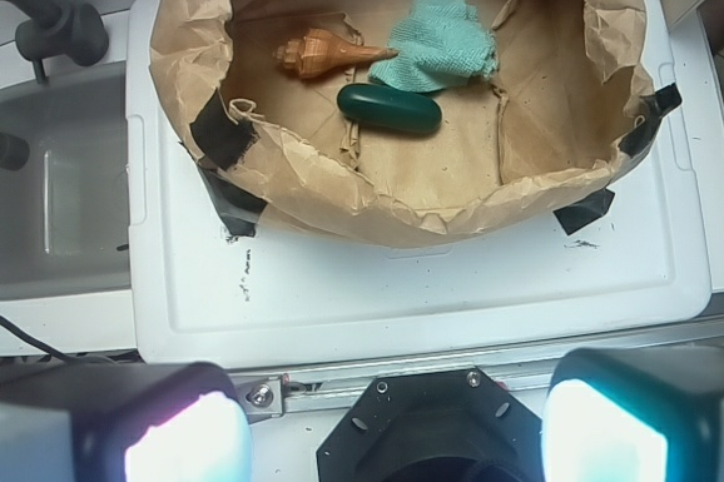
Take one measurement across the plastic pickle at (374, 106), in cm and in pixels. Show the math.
Real span ≈ 7.2 cm
Endpoints: (338, 99), (441, 119)
Apparent span = √((441 − 338)² + (119 − 99)²) = 105 px
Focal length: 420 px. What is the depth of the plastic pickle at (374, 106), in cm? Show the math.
Distance = focal length × real span / apparent span = 420 × 7.2 / 105 = 28.8 cm
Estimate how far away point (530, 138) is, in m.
0.29
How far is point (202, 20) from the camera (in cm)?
19.7
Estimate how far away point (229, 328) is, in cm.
28.8
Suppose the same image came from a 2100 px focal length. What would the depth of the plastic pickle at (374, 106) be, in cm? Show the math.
Distance = focal length × real span / apparent span = 2100 × 7.2 / 105 = 144.0 cm
